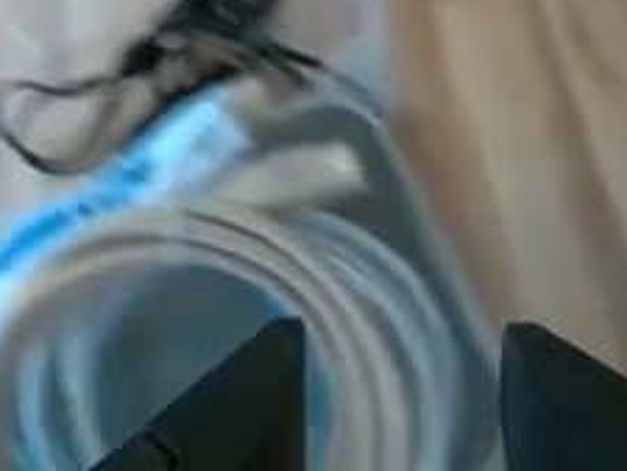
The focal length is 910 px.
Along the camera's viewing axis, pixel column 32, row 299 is 26.1cm out.
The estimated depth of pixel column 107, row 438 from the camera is 31.0cm.
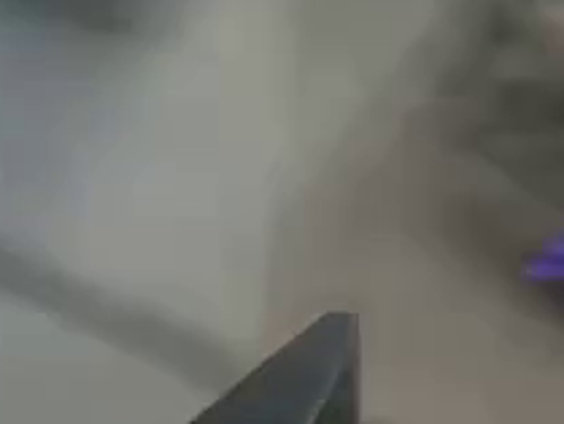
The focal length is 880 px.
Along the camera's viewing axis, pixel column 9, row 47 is 256.6cm out.
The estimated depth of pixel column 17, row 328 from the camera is 185.0cm.
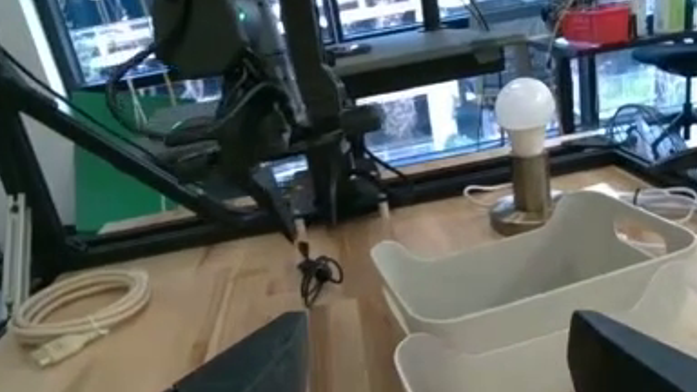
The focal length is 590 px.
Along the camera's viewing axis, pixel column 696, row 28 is 230.6cm out.
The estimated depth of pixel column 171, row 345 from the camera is 52.8cm.
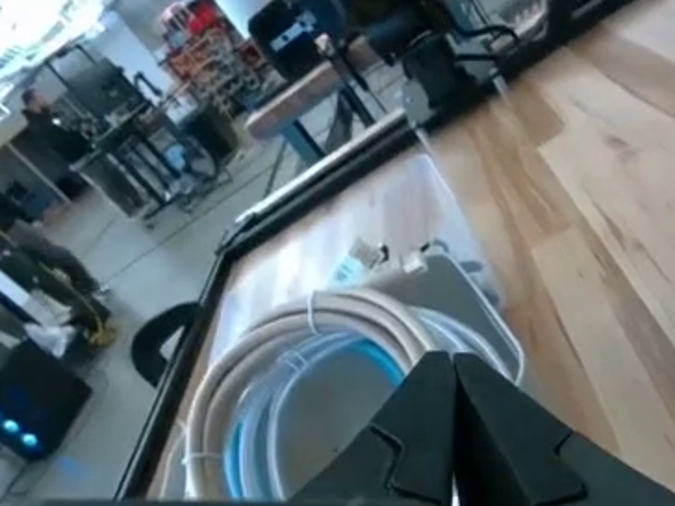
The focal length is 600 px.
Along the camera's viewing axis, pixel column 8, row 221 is 455.3cm out.
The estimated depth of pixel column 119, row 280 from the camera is 531.5cm.
